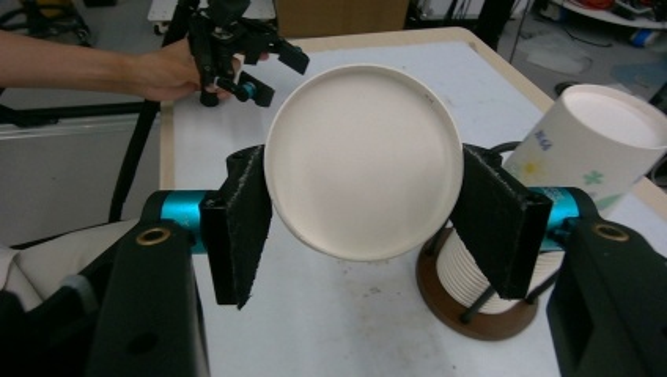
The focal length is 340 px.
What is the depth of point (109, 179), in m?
1.21
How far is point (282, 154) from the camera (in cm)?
10.0
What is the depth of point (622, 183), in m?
0.17
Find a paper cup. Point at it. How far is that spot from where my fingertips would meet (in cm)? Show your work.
Where the fingertips would meet: pixel (360, 208), depth ≈ 11.2 cm
Paper cup: pixel (593, 145), depth ≈ 16.4 cm
Forward = object depth - fingertip depth = 16.4 - 11.2 = 5.2 cm
Right of the fingertips ≈ 11.7 cm
Down from the fingertips ≈ -2.7 cm
Total distance = √(forward² + right² + down²) = √(5.2² + 11.7² + (-2.7)²) = 13.1 cm
